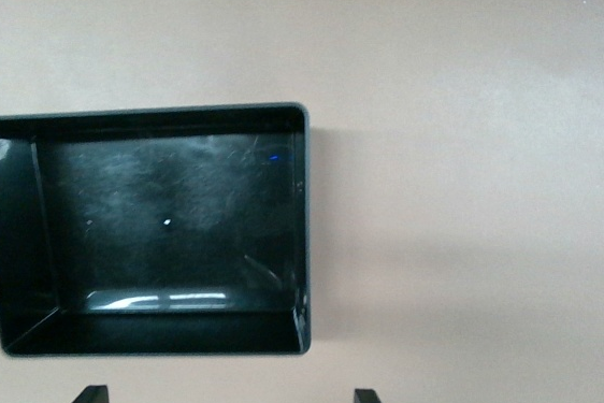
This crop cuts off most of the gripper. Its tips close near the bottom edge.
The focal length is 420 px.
### what's the in-plane offset to the box seen at <144, 230> from the tool tip's line
I need it in cm.
The offset is 12.8 centimeters to the left and 4.1 centimeters up.

### The box seen at <144, 230>: how far in front of the fingers, along the direction the hand points, in cm?
34.2 centimeters in the pointing direction.

